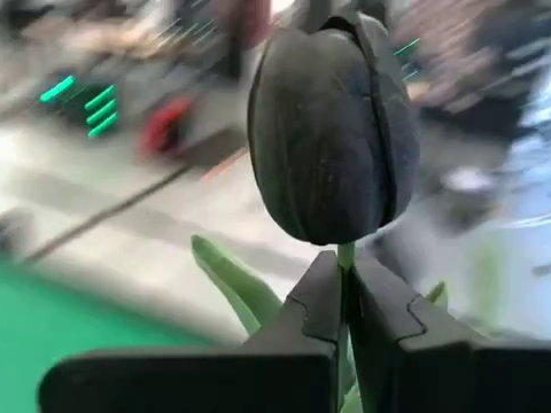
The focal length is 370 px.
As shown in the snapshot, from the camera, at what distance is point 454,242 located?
8.829 ft

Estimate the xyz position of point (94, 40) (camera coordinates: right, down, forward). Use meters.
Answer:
(-1.479, -1.367, 3.187)

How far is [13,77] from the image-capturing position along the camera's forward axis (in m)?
3.689

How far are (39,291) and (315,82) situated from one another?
63.7cm

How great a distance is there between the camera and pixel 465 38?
320.3cm

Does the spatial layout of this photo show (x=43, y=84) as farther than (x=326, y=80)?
Yes

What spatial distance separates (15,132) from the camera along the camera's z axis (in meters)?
3.299

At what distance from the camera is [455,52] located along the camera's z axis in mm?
3263

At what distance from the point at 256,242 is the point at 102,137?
198.0 cm

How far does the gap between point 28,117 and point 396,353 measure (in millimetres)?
4253

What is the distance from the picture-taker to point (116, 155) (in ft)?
10.206

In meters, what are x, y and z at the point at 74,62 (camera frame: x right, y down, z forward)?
(-1.725, -1.242, 3.352)

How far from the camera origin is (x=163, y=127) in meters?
2.969

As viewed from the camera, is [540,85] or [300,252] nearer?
[300,252]

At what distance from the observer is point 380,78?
0.078 meters

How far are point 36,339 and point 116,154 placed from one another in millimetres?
2857

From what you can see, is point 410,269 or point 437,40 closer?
point 410,269

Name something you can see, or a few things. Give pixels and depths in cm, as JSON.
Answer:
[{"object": "black tulip", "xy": [333, 126], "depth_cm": 7.8}]
